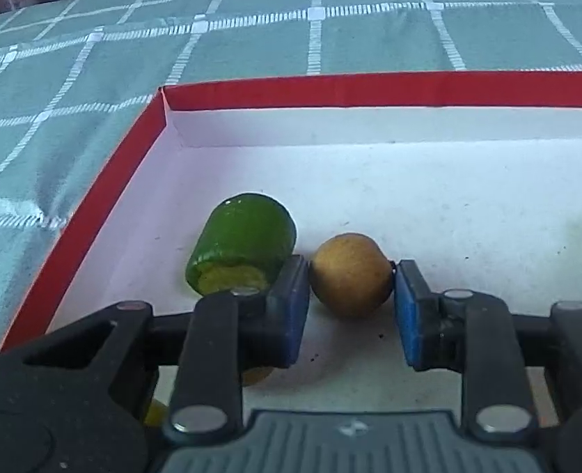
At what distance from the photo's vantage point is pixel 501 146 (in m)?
0.22

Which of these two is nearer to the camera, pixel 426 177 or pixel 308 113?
pixel 426 177

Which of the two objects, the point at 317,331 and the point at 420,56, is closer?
the point at 317,331

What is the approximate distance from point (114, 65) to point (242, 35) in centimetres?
9.7

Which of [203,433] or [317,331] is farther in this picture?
[317,331]

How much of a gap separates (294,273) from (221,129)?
0.13 meters

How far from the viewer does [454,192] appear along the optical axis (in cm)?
20.8

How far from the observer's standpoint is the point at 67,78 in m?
0.34

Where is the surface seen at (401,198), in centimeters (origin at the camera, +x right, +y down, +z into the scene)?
(4.5, -1.5, 21.0)

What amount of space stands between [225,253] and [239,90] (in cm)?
10.4

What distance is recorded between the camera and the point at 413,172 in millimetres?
220

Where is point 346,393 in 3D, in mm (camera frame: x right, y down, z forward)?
(16, 48, 153)

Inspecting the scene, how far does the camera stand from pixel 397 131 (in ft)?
0.76

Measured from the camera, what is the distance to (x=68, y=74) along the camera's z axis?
348 mm

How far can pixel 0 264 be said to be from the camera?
212mm

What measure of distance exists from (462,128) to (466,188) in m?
0.04

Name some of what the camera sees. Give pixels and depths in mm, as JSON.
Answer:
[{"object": "round brown fruit", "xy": [351, 275], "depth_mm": 147}]

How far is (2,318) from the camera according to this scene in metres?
0.19
